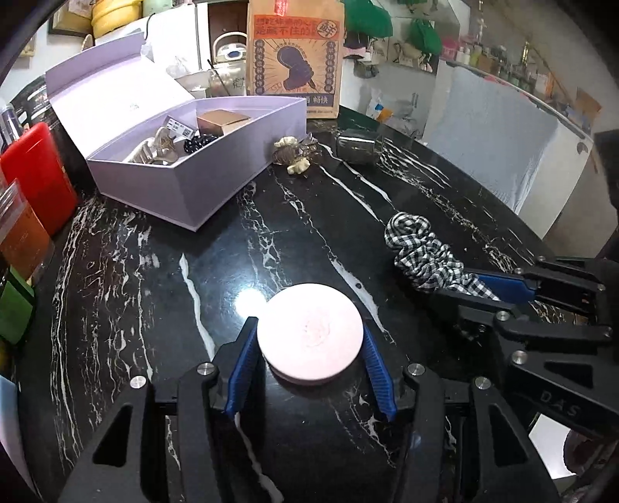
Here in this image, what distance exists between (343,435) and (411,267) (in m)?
0.099

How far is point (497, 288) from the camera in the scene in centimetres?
11.0

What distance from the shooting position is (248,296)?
0.142 meters

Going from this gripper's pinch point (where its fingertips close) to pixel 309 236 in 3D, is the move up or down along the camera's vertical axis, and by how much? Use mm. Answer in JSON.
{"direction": "up", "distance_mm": 54}

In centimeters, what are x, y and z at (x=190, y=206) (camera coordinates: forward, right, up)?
(16.3, -9.0, 4.2)

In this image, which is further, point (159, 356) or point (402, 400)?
point (159, 356)

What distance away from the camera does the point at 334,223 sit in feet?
0.609

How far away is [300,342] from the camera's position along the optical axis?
0.330ft

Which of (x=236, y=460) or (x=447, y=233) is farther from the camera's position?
(x=447, y=233)

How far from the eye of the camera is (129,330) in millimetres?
120

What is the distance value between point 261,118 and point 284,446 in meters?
0.257

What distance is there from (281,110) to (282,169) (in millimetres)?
71

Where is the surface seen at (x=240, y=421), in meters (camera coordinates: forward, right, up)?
(0.095, -0.033, -0.079)

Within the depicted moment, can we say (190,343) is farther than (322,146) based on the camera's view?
No

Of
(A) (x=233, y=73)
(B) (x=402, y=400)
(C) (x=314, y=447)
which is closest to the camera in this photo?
(B) (x=402, y=400)

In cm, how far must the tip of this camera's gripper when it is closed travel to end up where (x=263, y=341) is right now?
3.6

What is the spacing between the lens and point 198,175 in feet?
0.521

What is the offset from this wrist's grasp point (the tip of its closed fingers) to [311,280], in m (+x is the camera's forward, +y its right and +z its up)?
(0.020, 0.002, 0.023)

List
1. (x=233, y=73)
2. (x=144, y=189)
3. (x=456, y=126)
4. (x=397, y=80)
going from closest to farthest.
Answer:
(x=144, y=189) → (x=233, y=73) → (x=456, y=126) → (x=397, y=80)

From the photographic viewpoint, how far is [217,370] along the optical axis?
75 millimetres

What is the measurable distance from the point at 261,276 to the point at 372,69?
231.6 centimetres

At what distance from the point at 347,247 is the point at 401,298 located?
5.3cm

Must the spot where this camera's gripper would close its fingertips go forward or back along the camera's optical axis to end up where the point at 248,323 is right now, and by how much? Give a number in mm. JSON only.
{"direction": "back", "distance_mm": 18}

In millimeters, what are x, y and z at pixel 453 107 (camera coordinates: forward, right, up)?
(594, 515, 550)

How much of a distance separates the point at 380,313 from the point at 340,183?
141 mm

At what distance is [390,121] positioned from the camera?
5.469 feet

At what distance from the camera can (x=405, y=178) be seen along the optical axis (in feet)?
0.784
